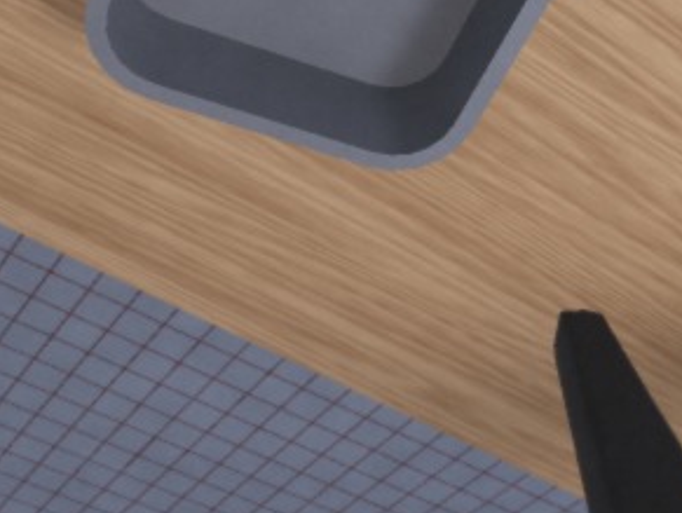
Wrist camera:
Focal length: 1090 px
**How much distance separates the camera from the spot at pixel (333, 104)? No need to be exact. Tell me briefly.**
It's roughly 35 cm from the lens.

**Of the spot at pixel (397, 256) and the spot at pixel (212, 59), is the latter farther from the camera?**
no

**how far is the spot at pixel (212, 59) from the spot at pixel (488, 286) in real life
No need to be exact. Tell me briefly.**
It's about 16 cm.

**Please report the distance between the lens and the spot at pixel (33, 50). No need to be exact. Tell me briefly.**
Its depth is about 36 cm.

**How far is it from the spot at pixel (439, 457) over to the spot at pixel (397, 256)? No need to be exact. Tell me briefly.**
I'd say 124 cm.

